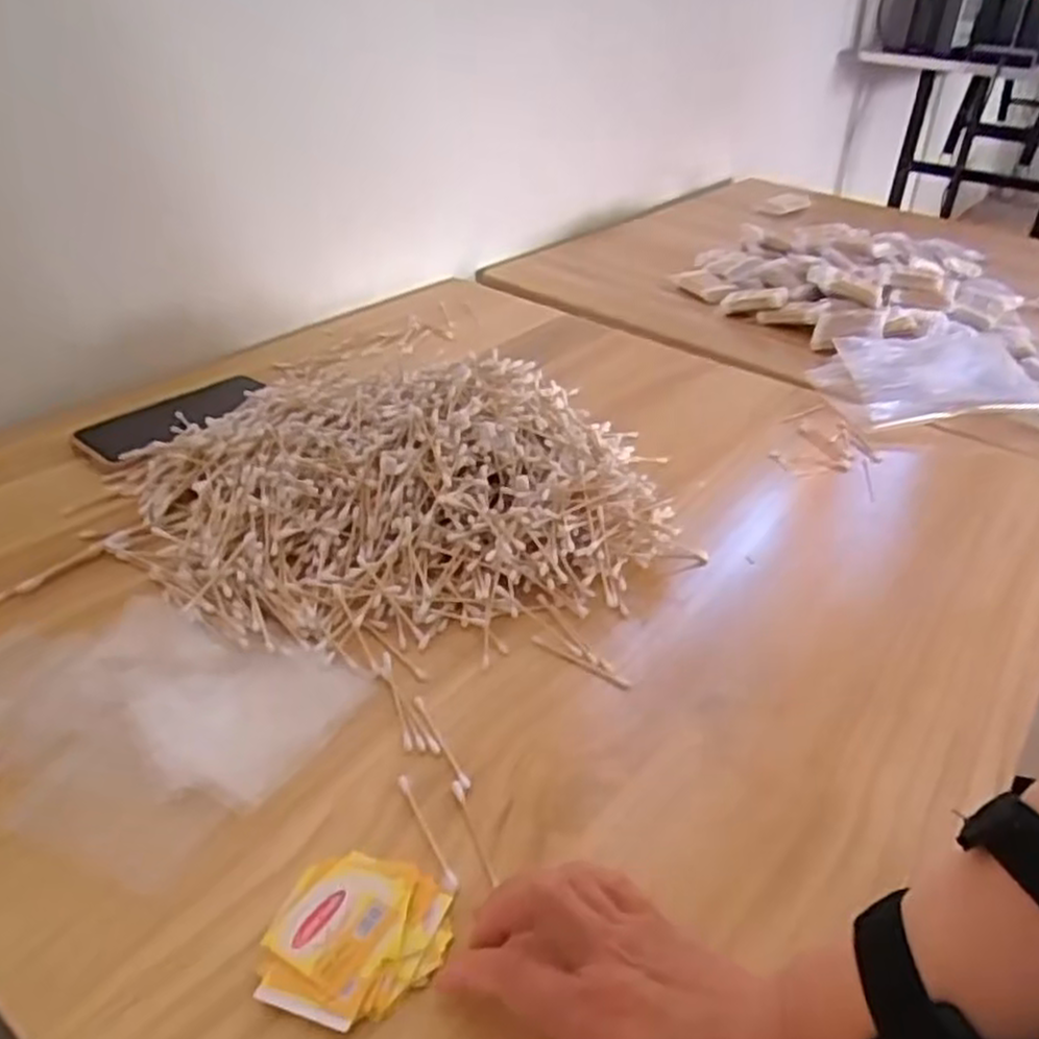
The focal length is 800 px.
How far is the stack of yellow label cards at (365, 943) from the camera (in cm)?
34.4
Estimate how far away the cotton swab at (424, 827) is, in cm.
39.4
